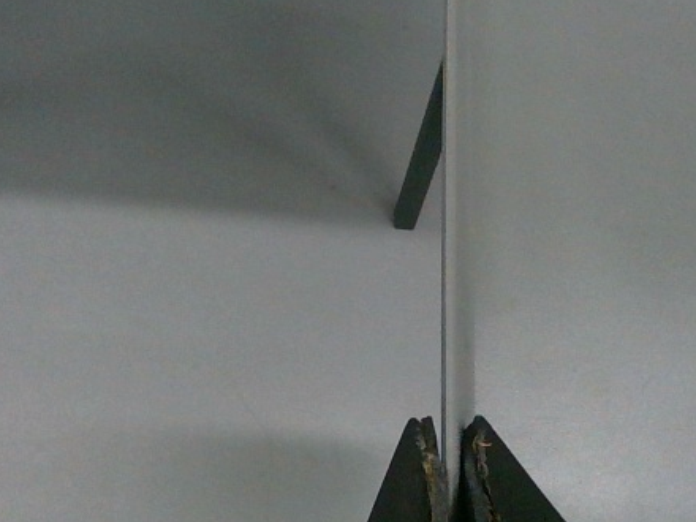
**Question:** Could you work out the distance between the spot at pixel (614, 132) and the spot at pixel (646, 222)? Answer in mm. Reply in plain English.
**Answer:** It's about 24 millimeters.

**Question:** Is the spot at pixel (533, 13) at a shallower depth than the spot at pixel (646, 222)? (Y/N)
**Answer:** N.

**Question:** need distance the spot at pixel (563, 168) to the spot at pixel (533, 13)
Answer in mm. Reply in plain English.
**Answer:** They're about 44 millimeters apart.

**Question:** What's the range from the camera to the spot at pixel (614, 132)? Answer in mm. Reply in plain English.
**Answer:** I'd say 145 millimeters.

**Question:** what depth is the spot at pixel (619, 277) at
Answer in mm. Reply in plain English.
**Answer:** It's roughly 127 millimeters from the lens.

**Question:** The spot at pixel (684, 388) — depth? Answer in mm. Reply in plain English.
**Answer:** It's roughly 108 millimeters from the lens.

**Question:** Camera-to-spot at pixel (677, 483) range? Answer in mm. Reply in plain English.
**Answer:** The camera is 105 millimeters from the spot at pixel (677, 483).

